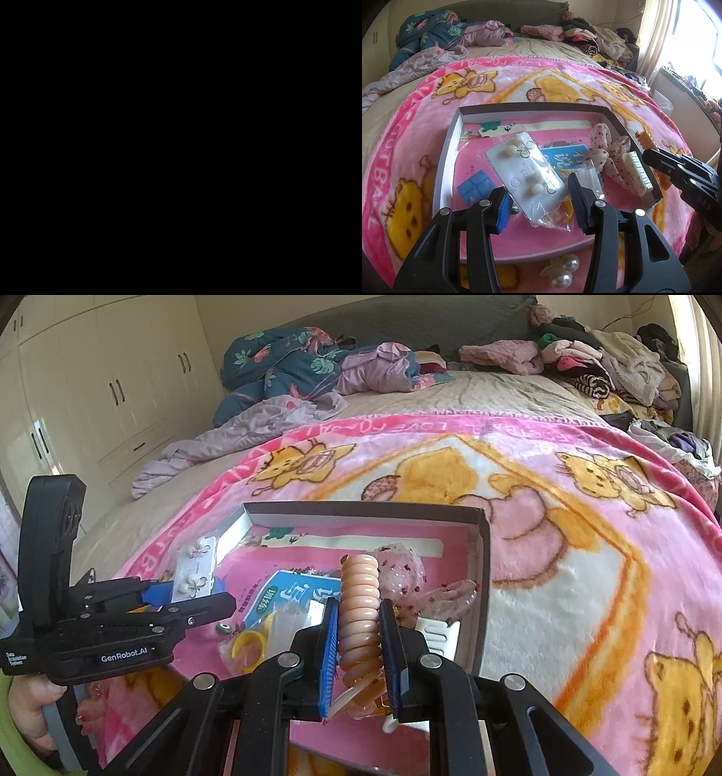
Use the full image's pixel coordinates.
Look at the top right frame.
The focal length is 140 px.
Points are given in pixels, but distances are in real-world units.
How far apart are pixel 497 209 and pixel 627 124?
1.206ft

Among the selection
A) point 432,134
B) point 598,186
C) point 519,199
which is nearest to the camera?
point 519,199

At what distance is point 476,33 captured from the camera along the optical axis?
0.749 meters

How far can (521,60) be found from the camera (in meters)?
0.530

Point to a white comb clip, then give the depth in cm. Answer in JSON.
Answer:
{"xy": [639, 173], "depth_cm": 16.7}

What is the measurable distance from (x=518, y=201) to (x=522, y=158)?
3.2cm

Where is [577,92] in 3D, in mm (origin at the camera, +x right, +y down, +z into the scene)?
(108, -157, 390)

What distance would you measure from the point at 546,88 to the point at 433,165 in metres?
0.327

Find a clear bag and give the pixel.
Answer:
[527,178]

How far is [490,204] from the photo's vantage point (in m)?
0.075

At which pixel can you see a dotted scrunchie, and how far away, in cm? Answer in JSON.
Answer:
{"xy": [606, 156], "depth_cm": 19.0}

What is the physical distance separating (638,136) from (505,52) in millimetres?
861

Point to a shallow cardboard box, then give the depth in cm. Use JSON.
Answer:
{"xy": [445, 156], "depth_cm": 15.1}

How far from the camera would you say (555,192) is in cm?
10.1

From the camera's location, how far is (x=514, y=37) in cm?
108.6

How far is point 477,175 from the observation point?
14.7 cm

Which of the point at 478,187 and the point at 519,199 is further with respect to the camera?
the point at 478,187

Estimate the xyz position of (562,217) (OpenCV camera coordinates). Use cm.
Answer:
(2.4, 8.5, 14.3)

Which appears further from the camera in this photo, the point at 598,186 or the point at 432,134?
the point at 432,134

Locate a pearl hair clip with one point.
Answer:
[563, 274]

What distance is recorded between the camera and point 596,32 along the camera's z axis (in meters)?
1.237

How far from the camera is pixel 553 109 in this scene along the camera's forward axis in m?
0.261

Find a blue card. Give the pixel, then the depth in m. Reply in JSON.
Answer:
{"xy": [567, 156], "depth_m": 0.216}
